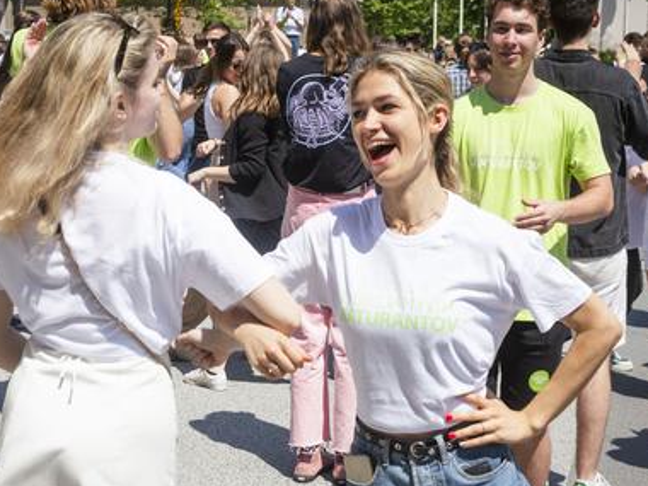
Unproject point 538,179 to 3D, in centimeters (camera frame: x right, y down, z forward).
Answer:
(75, -22, 441)

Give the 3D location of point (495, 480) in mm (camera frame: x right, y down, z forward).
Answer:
(374, 518, 2702)

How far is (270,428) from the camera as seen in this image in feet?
20.4

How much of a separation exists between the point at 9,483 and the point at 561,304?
125 cm

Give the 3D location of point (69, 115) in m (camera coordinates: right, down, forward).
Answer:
(-0.51, -0.26, 2.46)

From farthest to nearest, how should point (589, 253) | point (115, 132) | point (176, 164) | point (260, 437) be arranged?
point (176, 164)
point (260, 437)
point (589, 253)
point (115, 132)

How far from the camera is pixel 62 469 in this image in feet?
8.11

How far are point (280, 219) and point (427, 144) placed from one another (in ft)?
13.0

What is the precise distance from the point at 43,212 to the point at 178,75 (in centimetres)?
1008

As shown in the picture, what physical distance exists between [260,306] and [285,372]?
145 millimetres

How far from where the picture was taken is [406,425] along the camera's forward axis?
8.81 feet

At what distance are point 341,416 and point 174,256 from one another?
9.91 feet

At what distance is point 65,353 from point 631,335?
6883mm

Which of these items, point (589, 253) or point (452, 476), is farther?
point (589, 253)

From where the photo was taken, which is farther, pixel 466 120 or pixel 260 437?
pixel 260 437

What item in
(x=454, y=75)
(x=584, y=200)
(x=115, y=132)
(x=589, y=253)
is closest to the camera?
(x=115, y=132)

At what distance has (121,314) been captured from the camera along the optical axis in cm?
249

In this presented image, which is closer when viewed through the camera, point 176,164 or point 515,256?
point 515,256

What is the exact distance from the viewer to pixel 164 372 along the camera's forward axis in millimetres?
2601

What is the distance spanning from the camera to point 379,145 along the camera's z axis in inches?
109

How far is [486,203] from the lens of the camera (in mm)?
4471

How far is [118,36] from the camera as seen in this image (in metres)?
2.53

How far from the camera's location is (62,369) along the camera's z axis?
2.51 m
